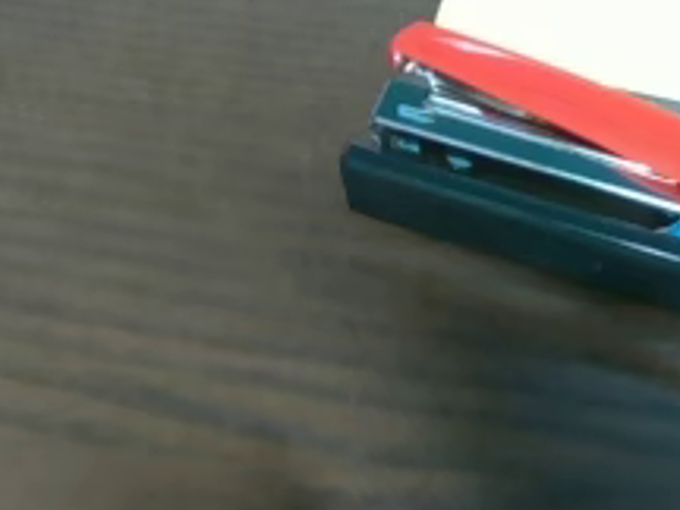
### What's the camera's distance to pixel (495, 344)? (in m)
around 0.196 m

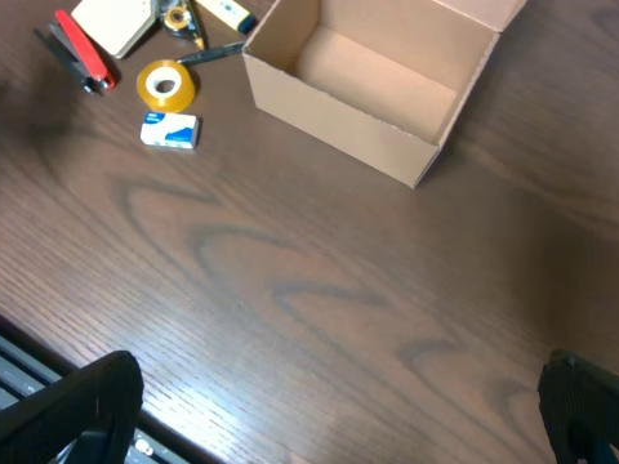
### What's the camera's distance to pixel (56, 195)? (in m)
around 0.437 m

